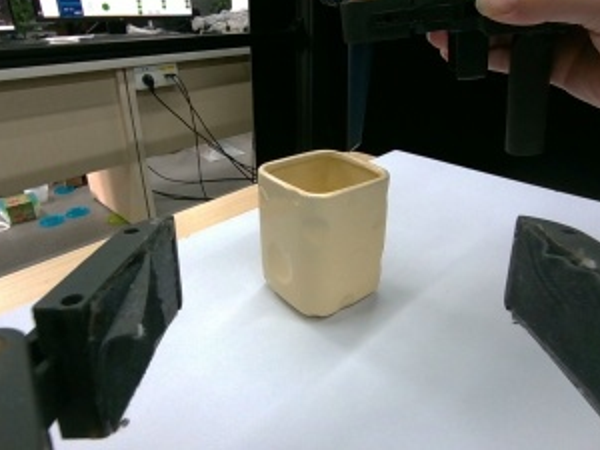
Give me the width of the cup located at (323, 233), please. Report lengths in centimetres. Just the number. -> 9.7
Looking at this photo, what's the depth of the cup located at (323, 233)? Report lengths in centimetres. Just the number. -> 30.5
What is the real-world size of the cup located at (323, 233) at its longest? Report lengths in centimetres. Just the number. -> 13.9
